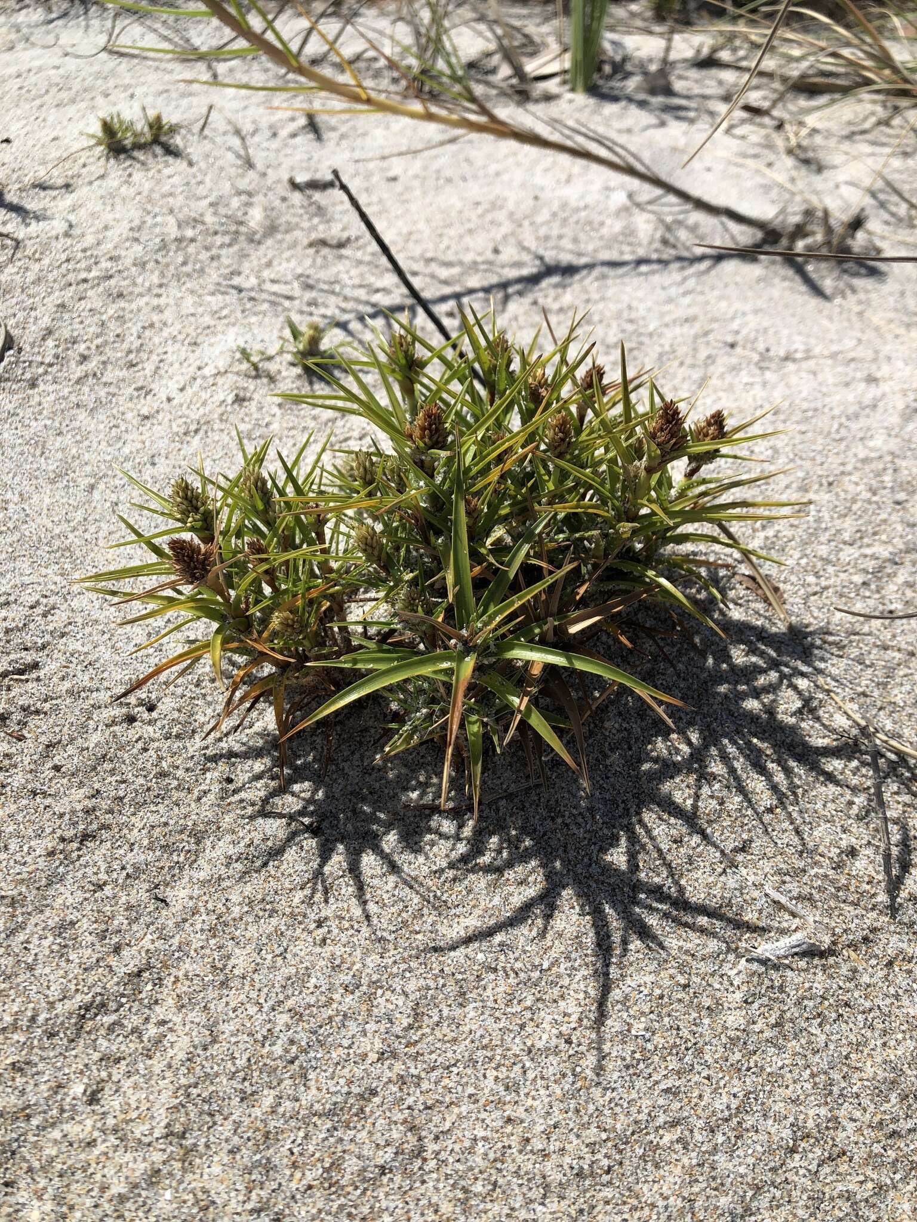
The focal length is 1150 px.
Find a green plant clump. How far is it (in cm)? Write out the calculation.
Pixel: (445, 548)
Edges: (128, 621), (763, 474)
Apparent span = √((763 - 128)² + (621 - 474)²) = 652 px
Physical span ≈ 20.0 cm
Depth = focal length × physical span / apparent span = 1150 × 20.0 / 652 = 35.3 cm
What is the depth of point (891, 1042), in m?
0.318
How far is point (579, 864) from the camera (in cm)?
34.1
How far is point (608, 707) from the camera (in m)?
0.372
